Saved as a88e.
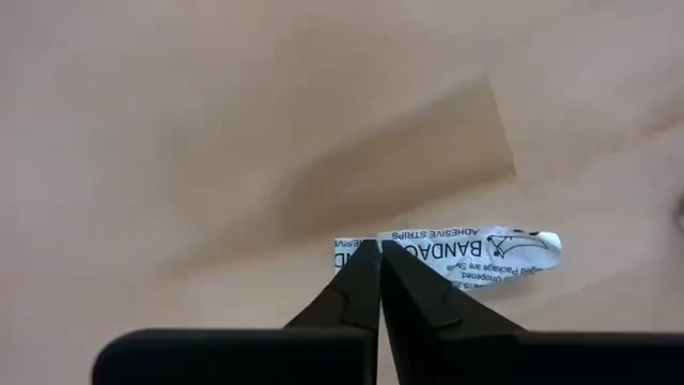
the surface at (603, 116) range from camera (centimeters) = 13
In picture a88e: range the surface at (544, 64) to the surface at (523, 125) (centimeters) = 2
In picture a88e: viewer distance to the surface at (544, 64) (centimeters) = 12
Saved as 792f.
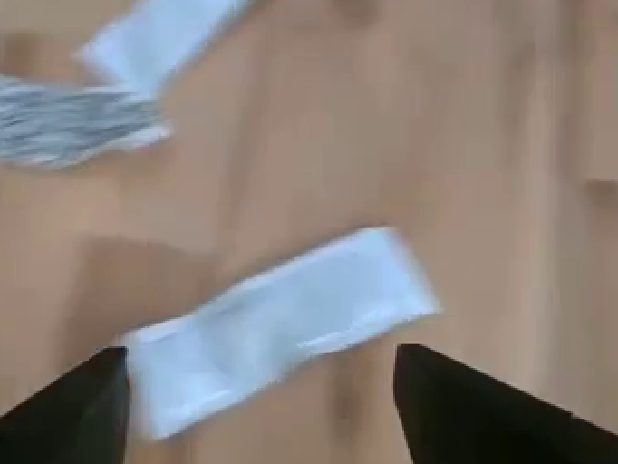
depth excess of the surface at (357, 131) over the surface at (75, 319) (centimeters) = 3
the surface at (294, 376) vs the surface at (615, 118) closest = surface at (294, 376)
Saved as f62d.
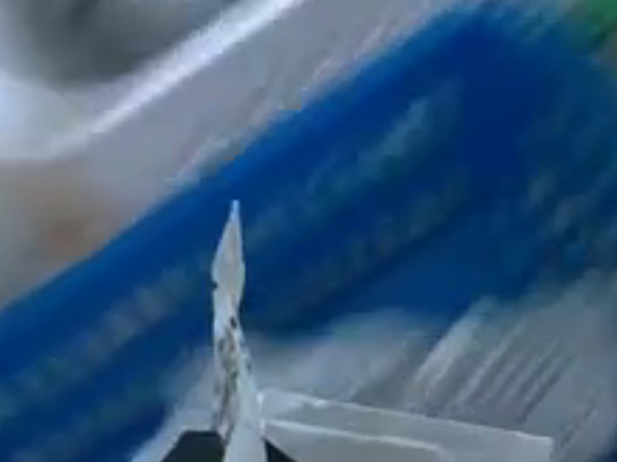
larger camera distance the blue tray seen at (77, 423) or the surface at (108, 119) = blue tray seen at (77, 423)
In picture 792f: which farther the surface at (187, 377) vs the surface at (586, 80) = surface at (586, 80)
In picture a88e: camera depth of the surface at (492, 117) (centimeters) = 13
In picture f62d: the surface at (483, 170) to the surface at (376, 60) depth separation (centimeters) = 3
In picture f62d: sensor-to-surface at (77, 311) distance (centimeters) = 16
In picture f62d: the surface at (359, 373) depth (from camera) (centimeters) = 18
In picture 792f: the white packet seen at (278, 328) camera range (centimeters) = 16
